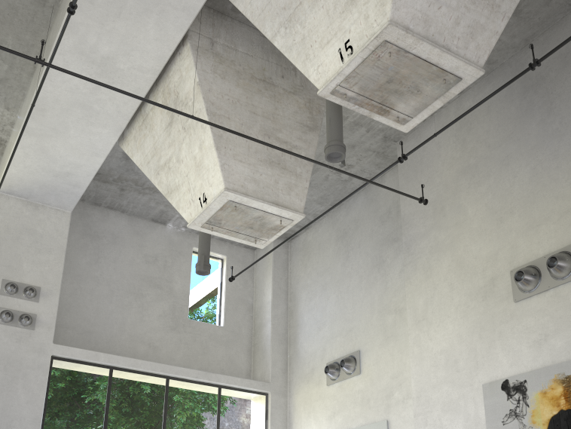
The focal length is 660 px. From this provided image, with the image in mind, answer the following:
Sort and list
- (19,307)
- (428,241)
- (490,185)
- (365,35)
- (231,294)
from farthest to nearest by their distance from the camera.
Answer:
(231,294) > (19,307) > (428,241) > (490,185) > (365,35)

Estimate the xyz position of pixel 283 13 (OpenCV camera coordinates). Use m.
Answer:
(-0.03, -2.12, 7.50)

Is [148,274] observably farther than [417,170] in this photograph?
Yes

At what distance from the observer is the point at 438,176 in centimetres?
1095

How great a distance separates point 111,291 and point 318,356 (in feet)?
14.6

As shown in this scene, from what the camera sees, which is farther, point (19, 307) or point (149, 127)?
point (19, 307)

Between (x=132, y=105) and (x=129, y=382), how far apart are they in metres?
24.0

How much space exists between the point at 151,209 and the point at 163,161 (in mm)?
4656

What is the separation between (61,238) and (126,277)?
5.87 feet

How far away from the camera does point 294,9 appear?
7335 mm

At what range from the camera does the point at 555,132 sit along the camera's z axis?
920 cm

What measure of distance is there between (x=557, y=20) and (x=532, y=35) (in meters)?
0.36

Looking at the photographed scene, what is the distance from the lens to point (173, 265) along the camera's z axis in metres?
14.4

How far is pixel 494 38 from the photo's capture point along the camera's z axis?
22.1ft

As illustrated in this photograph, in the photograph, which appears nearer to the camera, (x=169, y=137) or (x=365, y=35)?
(x=365, y=35)

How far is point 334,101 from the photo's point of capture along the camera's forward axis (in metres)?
7.08

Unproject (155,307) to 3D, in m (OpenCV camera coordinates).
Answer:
(-2.74, 1.95, 13.75)

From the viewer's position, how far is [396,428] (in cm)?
1062

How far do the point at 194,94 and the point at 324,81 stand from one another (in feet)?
8.33

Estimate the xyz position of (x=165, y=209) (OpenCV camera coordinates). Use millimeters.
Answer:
(-2565, -112, 14184)

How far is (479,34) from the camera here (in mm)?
6660

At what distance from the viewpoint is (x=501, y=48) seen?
1024 centimetres

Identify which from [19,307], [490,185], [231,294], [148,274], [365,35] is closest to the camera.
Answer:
[365,35]
